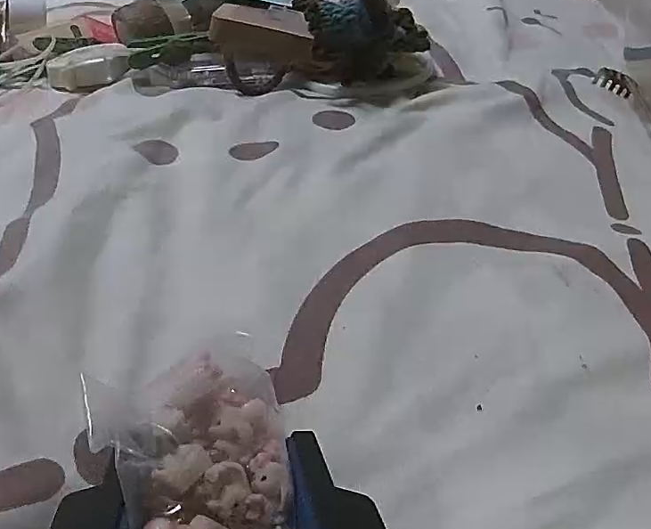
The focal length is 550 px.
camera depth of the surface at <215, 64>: 10.9 inches
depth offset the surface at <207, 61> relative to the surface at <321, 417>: 5.9 inches
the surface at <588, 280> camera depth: 6.6 inches
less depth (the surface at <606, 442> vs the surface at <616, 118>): the surface at <606, 442>
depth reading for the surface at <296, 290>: 6.3 inches
